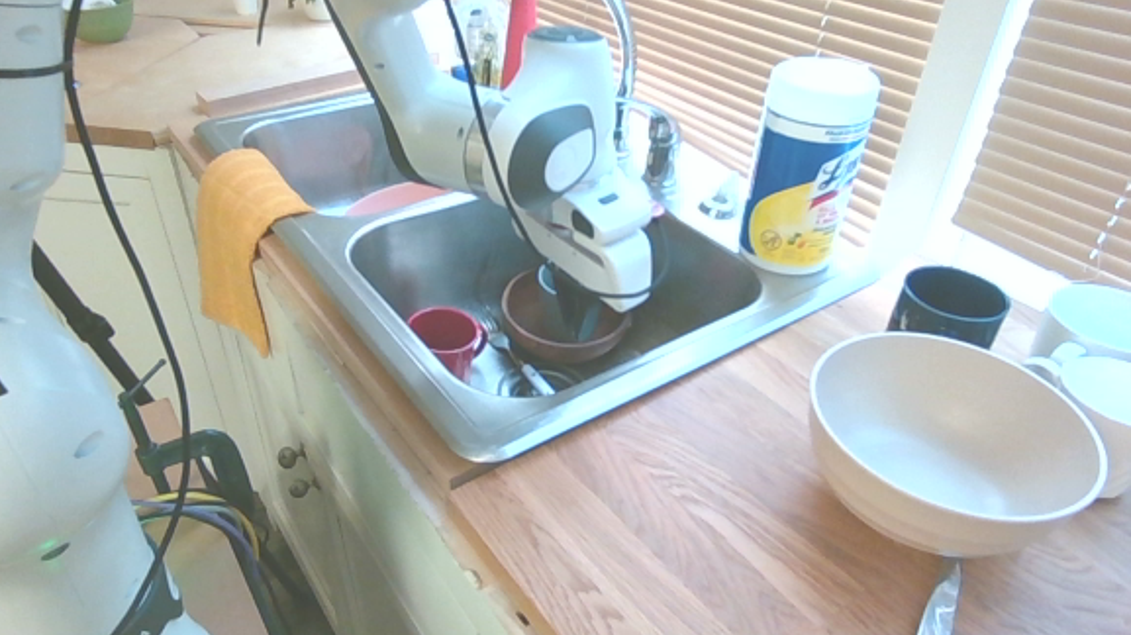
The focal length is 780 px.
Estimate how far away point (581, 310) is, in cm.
84.8
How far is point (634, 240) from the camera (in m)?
0.736
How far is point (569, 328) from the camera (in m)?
0.892
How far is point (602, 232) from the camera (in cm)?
71.1
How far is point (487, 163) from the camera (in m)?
0.637
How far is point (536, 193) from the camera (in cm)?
63.9
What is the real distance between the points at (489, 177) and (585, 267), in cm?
18.4
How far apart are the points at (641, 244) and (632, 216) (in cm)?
3.1
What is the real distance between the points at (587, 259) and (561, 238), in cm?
4.6
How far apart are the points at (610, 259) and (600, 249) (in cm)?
1.3
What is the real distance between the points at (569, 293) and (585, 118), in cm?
25.1
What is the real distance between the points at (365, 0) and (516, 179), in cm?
18.4
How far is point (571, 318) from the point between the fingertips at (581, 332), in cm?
2.3
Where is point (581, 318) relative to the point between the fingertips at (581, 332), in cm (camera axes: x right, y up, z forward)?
-0.4, 1.6, -4.2
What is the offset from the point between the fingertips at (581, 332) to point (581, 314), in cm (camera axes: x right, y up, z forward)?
-0.5, 2.0, -4.6
